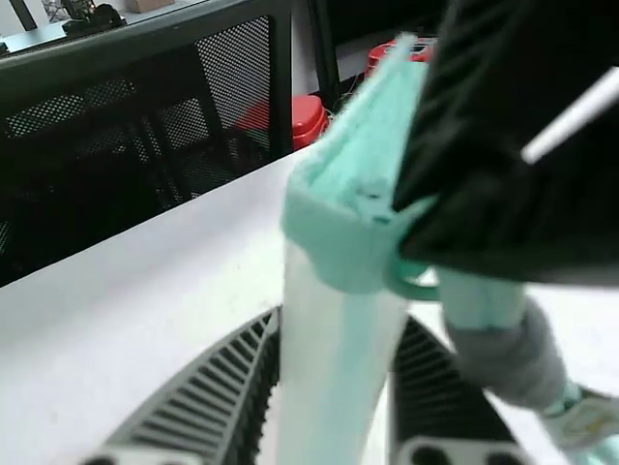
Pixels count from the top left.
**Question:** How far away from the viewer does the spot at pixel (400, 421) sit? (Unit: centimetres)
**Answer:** 8.6 centimeters

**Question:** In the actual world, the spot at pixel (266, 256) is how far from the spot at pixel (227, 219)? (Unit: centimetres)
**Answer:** 8.0 centimeters

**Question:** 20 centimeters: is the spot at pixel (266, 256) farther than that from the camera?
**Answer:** yep

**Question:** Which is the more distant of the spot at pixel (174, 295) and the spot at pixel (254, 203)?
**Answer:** the spot at pixel (254, 203)

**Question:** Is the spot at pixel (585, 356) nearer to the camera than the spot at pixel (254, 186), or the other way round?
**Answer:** the spot at pixel (585, 356)

